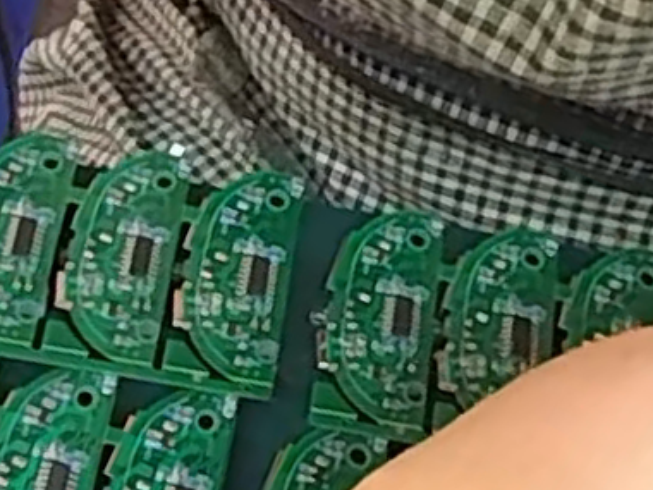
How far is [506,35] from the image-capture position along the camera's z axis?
22.0 centimetres

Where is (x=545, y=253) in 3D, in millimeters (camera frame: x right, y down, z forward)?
(46, 2, 236)

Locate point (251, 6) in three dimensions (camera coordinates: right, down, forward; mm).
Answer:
(-25, -78, 368)

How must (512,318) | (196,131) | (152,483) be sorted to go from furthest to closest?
(196,131)
(512,318)
(152,483)

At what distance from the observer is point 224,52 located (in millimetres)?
379

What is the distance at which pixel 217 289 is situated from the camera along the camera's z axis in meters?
0.224

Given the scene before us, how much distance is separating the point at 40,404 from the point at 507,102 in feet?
0.545

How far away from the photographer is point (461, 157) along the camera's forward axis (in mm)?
335

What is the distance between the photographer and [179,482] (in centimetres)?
20.6

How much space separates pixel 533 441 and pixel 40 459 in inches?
3.95

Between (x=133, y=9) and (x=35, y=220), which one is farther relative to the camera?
(x=133, y=9)

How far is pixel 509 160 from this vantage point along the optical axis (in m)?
0.327

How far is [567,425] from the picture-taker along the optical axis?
0.150 m

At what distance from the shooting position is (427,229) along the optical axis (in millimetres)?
236

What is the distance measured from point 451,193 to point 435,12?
0.126m

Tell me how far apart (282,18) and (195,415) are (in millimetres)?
178

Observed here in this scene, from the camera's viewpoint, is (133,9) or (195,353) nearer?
(195,353)

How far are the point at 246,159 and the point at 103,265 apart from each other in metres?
0.152

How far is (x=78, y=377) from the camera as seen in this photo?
0.700 feet

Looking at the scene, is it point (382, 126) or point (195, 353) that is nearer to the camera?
point (195, 353)

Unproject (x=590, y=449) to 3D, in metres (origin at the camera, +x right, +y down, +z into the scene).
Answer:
(0.035, 0.027, 0.146)

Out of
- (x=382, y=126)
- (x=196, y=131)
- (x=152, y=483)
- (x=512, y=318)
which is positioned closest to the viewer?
(x=152, y=483)

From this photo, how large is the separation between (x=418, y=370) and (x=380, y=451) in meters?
0.018
